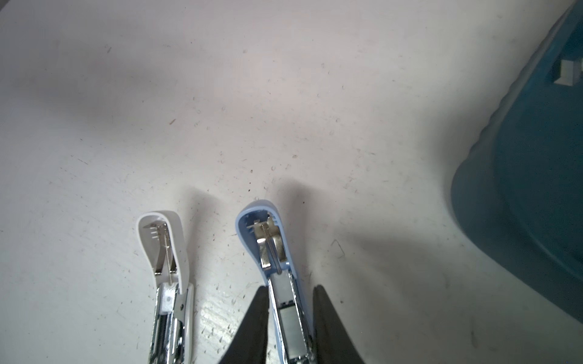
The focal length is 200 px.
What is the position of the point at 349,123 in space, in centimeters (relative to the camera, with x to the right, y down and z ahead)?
(5.2, -4.7, 18.3)

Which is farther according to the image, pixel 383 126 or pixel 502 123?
pixel 383 126

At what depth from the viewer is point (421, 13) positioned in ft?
0.678

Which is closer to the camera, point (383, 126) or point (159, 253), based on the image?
point (159, 253)

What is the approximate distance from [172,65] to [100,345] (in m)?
0.261

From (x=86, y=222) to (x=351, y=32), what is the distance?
318 millimetres

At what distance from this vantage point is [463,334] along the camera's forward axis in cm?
13.0

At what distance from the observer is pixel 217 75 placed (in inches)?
8.78

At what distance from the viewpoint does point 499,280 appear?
135 mm

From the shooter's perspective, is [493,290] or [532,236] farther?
[493,290]

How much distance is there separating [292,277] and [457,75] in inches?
8.37

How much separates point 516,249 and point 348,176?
0.101 m

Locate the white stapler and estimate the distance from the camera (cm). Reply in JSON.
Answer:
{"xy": [167, 271], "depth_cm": 15.2}

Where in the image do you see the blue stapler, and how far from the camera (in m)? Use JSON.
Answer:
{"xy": [271, 249], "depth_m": 0.139}

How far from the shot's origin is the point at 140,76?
0.242 metres

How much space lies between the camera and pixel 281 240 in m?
0.137

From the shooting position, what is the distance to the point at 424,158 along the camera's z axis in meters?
0.165

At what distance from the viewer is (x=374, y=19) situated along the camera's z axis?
213 millimetres

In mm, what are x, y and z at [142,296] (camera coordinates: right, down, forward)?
(-123, 91, 169)
